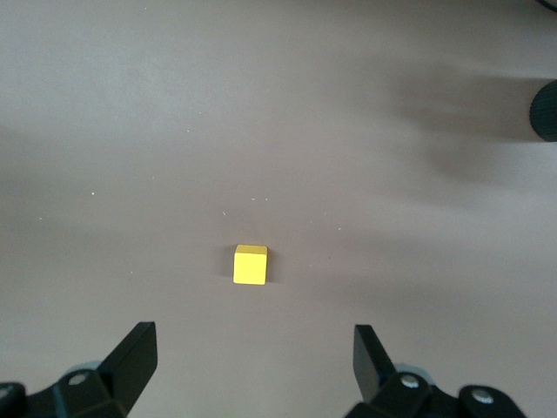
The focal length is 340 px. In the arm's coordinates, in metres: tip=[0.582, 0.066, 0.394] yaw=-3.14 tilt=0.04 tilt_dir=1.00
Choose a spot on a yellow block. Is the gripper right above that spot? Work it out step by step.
Yellow block: at (250, 257)
Spot straight below the gripper: (276, 211)
Error right in the image: about -0.041 m
Error up in the image: about -0.066 m
Image right, in the arm's axes = (cos(yaw), sin(yaw)) = (cos(-3.14), sin(-3.14)) = (-1.000, -0.002)
Image up, in the arm's axes = (-sin(yaw), cos(yaw)) = (0.002, -1.000)
Move = error right * image right + error up * image up = -0.041 * (-1.000, -0.002) + (-0.066) * (0.002, -1.000) = (0.041, 0.066) m
Goal = tip + move = (0.582, 0.066) + (0.041, 0.066) = (0.623, 0.132) m
Length of the move = sqrt(0.041^2 + 0.066^2) = 0.078 m
Lined up (within 0.02 m)? 0.078 >= 0.02, so no
